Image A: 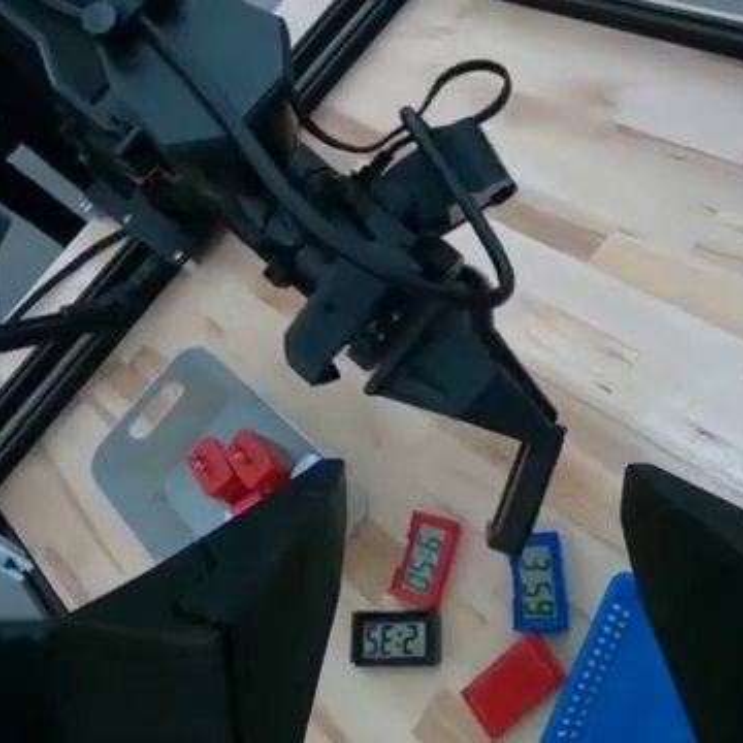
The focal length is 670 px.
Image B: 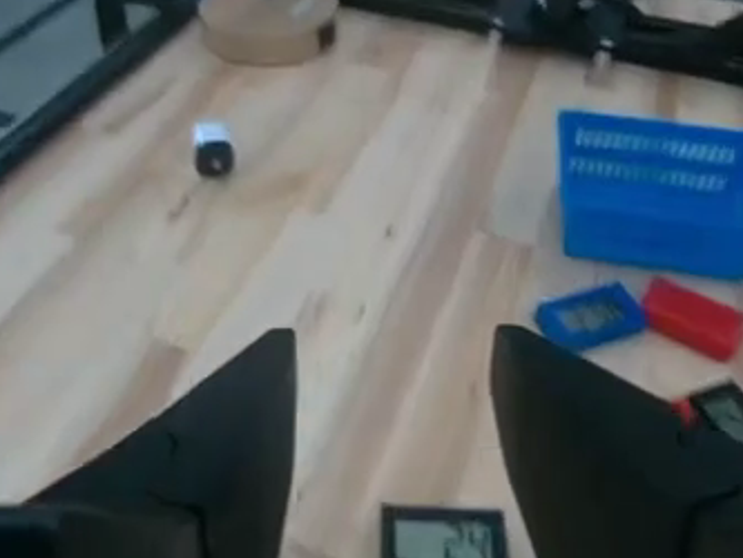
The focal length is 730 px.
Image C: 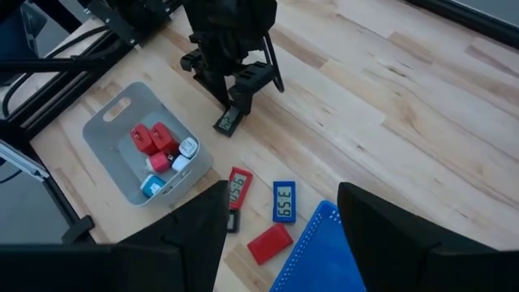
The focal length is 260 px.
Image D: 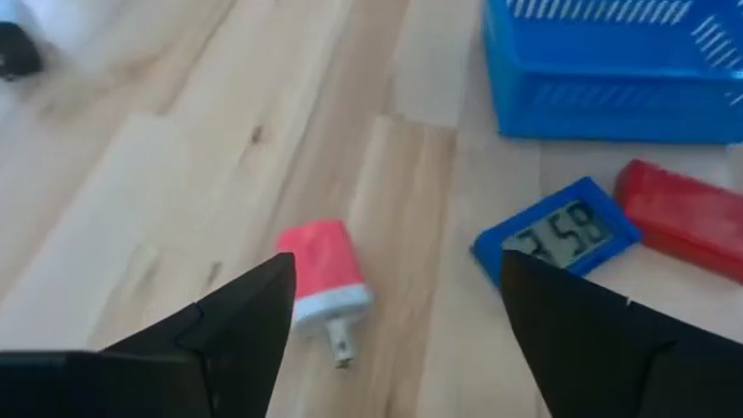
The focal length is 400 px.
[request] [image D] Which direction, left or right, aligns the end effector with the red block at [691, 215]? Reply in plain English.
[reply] For alignment with the red block at [691, 215], the direction of travel is right.
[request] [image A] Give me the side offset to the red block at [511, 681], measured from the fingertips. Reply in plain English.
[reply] The arm's lateral step to align the jaws with the red block at [511, 681] is 4.3 cm to the right.
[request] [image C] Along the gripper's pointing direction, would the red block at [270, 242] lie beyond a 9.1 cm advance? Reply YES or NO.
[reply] YES.
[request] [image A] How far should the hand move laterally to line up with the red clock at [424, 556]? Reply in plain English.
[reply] The lateral move that lines the hand up with the red clock at [424, 556] is 1.2 cm to the left.
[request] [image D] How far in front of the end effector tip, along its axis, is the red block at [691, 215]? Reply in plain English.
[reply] Looking down the gripper's axis, the fingertips are behind the red block at [691, 215] by 6.4 cm.
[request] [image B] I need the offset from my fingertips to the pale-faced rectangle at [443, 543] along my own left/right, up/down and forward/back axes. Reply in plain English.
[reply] To land the fingertips on the pale-faced rectangle at [443, 543], translate the gripper 4.2 cm to the right, 21.2 cm down and 18.8 cm forward.
